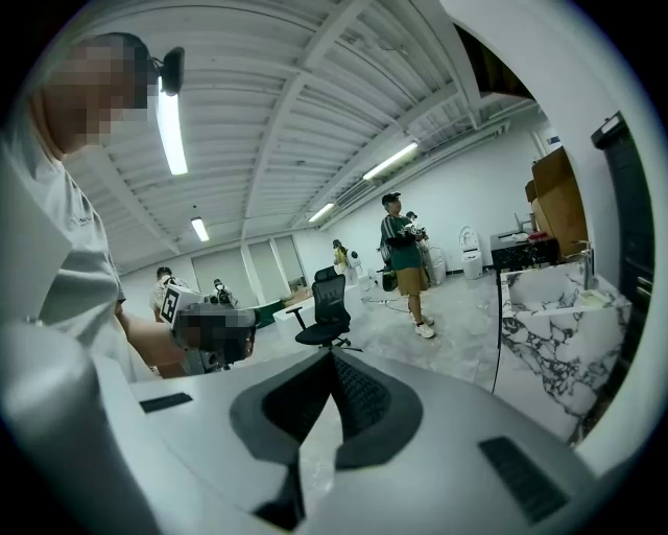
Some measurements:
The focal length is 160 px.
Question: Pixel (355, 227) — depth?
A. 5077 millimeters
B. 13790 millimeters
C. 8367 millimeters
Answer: A.

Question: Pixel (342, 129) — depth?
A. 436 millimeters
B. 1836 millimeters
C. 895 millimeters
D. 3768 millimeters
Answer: B.

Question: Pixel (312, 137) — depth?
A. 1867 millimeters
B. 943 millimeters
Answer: A.

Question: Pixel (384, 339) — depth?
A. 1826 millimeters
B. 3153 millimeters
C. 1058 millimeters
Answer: A.

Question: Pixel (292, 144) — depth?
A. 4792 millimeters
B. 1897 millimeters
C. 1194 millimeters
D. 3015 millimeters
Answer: B.

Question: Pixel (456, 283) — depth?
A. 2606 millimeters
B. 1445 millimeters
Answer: A.

